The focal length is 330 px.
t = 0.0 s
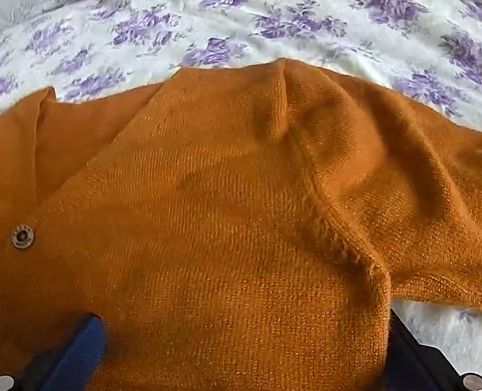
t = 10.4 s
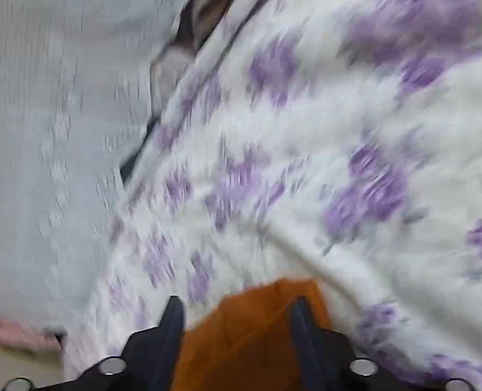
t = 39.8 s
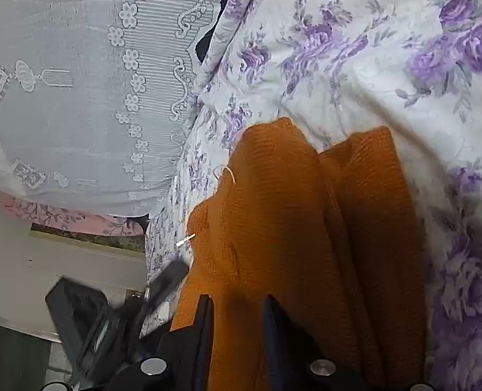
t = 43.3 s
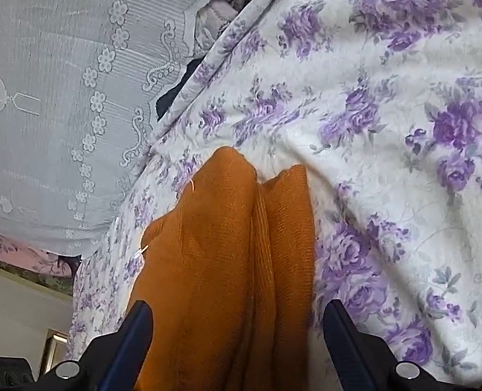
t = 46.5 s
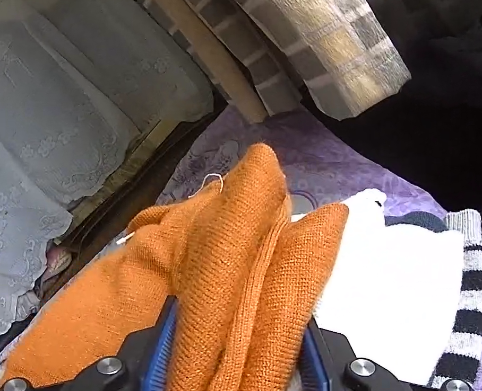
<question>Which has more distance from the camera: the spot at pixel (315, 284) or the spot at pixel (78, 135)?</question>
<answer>That would be the spot at pixel (78, 135).</answer>
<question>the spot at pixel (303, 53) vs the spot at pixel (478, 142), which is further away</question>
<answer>The spot at pixel (478, 142), I'd say.</answer>
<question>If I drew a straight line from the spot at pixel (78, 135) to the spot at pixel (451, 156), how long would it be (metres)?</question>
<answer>Straight line: 0.721 meters.</answer>
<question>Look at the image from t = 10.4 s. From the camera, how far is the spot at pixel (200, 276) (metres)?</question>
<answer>Looks like 0.231 meters.</answer>
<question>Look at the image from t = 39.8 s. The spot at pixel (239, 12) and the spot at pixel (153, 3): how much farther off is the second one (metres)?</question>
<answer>About 0.187 meters.</answer>
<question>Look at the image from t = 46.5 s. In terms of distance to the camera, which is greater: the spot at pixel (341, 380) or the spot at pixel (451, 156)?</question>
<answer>The spot at pixel (451, 156).</answer>
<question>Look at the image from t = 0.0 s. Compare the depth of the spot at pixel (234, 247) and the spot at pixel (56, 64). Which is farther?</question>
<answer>The spot at pixel (56, 64), by depth.</answer>
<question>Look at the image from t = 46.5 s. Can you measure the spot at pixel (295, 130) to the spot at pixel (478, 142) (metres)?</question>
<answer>Somewhere around 0.258 meters.</answer>
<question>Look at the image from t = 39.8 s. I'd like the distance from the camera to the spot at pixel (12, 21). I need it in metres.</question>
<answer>0.472 meters or so.</answer>
